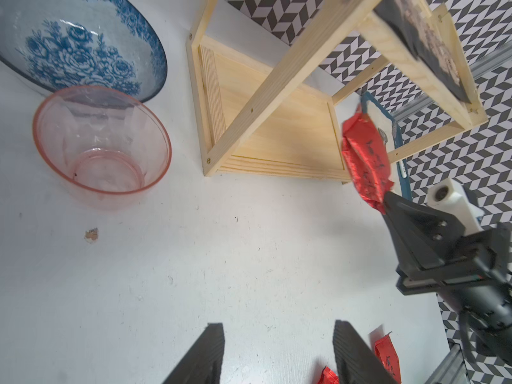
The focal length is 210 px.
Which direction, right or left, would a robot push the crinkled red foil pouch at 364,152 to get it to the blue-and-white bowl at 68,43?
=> Left
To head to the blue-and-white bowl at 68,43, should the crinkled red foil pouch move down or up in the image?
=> Up
